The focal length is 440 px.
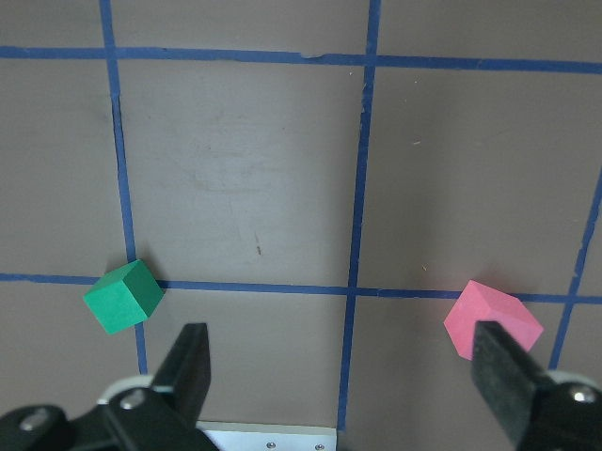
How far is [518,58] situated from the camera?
0.400 metres

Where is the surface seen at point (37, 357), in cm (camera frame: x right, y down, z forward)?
(-32.5, 16.0, 52.5)

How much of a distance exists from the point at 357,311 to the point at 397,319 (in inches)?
1.81

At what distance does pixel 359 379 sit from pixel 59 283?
36.1cm

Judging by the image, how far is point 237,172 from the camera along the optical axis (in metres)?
0.443

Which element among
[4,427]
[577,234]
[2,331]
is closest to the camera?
[4,427]

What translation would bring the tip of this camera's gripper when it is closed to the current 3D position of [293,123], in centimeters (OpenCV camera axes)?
(-2.7, -13.6, 26.6)

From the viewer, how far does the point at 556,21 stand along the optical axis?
388 mm

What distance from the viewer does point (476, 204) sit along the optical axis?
17.63 inches

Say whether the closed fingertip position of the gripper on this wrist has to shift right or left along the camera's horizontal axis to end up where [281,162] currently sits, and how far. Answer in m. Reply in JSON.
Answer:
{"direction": "left", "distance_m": 0.038}

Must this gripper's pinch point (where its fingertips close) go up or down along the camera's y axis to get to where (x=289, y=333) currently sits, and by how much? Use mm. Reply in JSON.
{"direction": "down", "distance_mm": 87}

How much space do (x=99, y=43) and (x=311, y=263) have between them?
0.969ft

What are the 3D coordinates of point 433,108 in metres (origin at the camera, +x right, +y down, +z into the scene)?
(0.118, -0.110, 0.417)

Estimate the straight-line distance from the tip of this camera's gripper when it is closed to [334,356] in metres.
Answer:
0.374

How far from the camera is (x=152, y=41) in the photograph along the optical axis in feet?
1.321

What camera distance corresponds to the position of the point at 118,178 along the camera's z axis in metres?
0.448

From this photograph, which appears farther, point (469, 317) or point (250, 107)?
point (469, 317)

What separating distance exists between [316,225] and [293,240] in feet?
0.097

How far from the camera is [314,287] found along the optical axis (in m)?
0.485

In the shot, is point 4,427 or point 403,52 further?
point 403,52

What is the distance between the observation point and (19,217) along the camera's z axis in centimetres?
46.4

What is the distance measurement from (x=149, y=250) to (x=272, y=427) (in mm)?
270

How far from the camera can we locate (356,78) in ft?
1.344

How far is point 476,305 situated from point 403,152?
0.563 feet

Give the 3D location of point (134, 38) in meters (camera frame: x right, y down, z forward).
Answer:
(-0.159, -0.170, 0.402)

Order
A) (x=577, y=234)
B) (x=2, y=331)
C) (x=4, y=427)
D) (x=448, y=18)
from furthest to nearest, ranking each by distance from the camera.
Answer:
(x=2, y=331) > (x=577, y=234) > (x=448, y=18) > (x=4, y=427)

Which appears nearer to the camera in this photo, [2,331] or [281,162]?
[281,162]
